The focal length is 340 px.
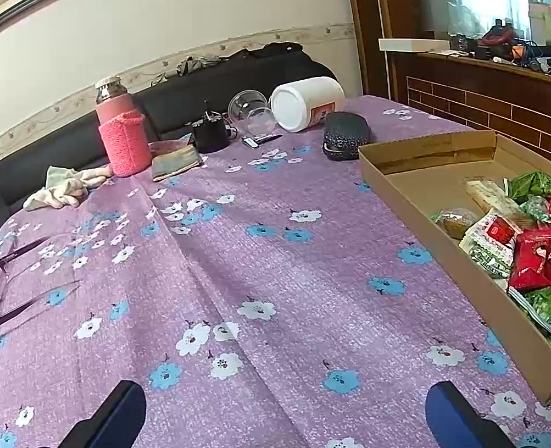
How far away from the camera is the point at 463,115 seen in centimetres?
102.6

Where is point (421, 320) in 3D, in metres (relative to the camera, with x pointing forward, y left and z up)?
(0.193, -0.092, -0.058)

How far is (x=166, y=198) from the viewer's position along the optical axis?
422 millimetres

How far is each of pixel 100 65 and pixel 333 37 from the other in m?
1.25

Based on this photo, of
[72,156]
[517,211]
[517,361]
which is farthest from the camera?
[72,156]

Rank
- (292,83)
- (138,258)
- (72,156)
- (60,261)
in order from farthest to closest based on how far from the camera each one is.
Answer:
(72,156) > (292,83) > (60,261) > (138,258)

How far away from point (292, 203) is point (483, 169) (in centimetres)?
24.3

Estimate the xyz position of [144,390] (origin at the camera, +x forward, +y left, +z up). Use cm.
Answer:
(18.3, 8.5, -10.2)

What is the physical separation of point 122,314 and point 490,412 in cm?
27.1

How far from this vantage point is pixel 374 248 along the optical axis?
0.864 feet

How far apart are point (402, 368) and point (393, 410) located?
0.03 m

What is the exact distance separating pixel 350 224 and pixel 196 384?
0.627 feet

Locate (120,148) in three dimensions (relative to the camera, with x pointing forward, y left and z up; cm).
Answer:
(55.2, 27.4, 14.3)

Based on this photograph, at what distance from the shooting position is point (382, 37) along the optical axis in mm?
1491

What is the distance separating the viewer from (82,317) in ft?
0.85

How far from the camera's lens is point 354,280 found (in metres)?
0.23

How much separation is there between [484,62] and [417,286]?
40.03 inches

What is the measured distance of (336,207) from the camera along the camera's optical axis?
1.081 ft

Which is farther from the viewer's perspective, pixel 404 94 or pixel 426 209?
pixel 404 94

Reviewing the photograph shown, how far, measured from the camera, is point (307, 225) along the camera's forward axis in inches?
12.09

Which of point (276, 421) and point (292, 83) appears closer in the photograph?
point (276, 421)

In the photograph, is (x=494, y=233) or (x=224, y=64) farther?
(x=224, y=64)

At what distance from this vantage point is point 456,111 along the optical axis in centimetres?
105.8
